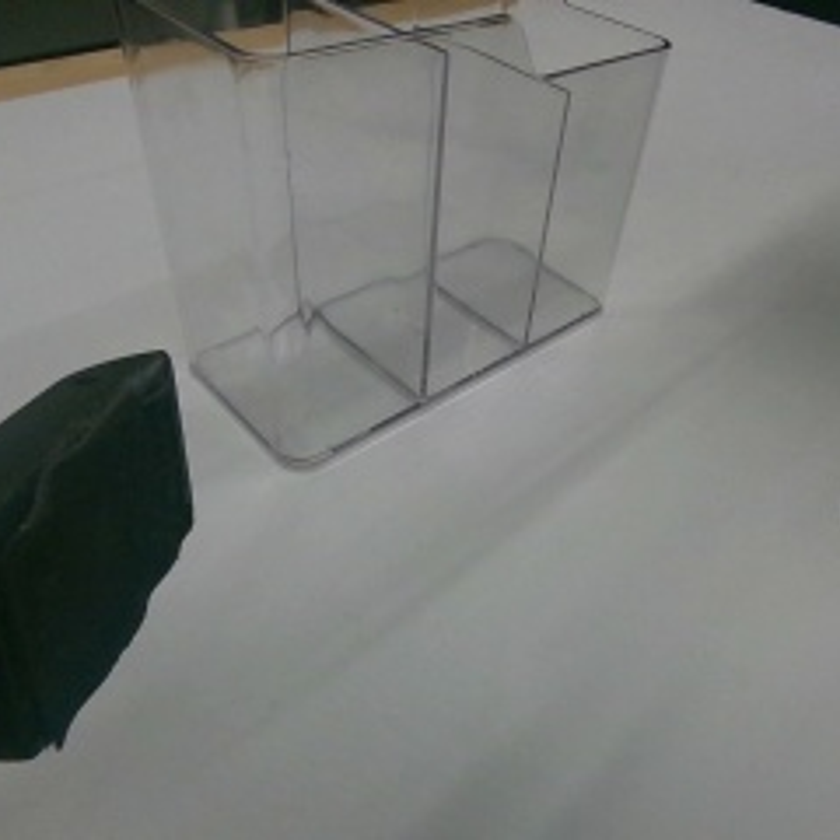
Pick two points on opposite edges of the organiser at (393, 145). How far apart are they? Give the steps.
Real span ≈ 12.9 cm
Edge pixels: (166, 232), (617, 232)
Apparent span = 617 − 166 = 451 px
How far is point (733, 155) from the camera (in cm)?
36.8
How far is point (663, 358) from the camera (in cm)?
24.5
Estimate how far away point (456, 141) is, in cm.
16.5
